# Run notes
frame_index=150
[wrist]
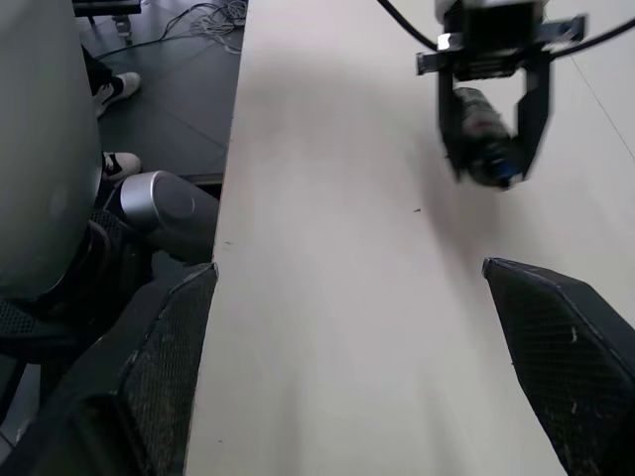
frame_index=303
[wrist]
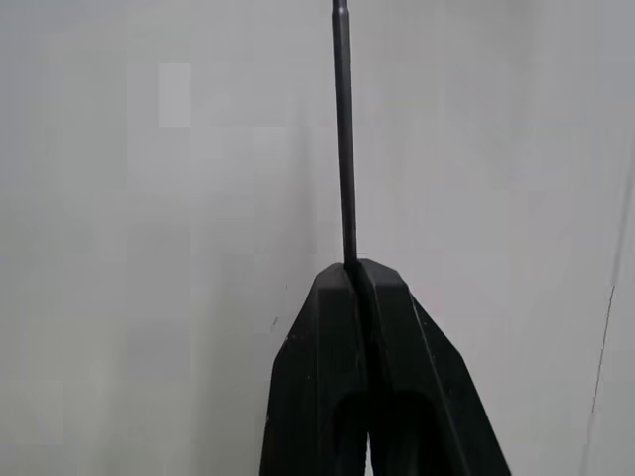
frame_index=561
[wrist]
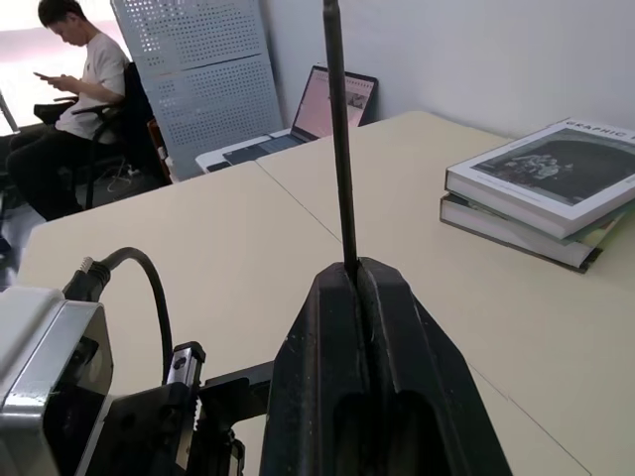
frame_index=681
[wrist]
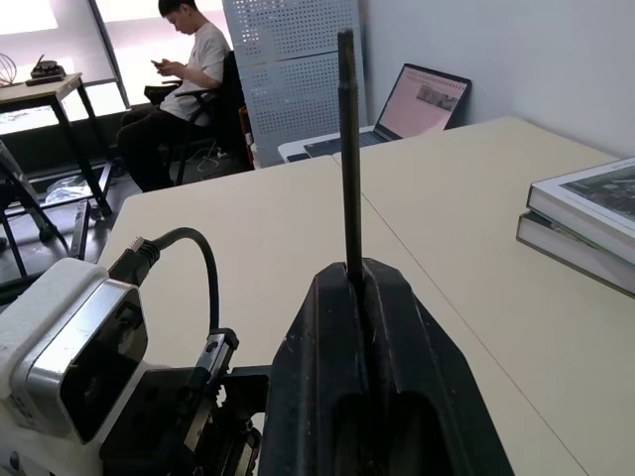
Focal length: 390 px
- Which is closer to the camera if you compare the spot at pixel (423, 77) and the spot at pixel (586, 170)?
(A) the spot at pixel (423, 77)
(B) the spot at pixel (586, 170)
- (B) the spot at pixel (586, 170)
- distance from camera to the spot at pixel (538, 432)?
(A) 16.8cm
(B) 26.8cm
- (B) 26.8cm
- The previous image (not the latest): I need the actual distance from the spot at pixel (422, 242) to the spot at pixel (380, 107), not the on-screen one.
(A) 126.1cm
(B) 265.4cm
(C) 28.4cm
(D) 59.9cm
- (D) 59.9cm
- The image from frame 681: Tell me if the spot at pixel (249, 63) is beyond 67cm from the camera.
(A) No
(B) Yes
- (B) Yes
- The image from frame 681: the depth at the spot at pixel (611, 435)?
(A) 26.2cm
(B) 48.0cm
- (A) 26.2cm
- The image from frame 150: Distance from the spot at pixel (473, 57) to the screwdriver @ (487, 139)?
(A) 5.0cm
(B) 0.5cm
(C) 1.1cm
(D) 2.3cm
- (A) 5.0cm
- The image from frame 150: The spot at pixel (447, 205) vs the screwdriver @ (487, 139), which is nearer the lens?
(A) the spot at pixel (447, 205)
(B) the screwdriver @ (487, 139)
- (B) the screwdriver @ (487, 139)
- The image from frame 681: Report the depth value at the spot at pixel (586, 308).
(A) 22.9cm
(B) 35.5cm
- (B) 35.5cm
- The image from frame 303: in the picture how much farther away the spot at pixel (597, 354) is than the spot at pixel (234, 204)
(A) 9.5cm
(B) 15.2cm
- (A) 9.5cm
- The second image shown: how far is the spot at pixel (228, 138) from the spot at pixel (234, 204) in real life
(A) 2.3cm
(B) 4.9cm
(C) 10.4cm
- (A) 2.3cm
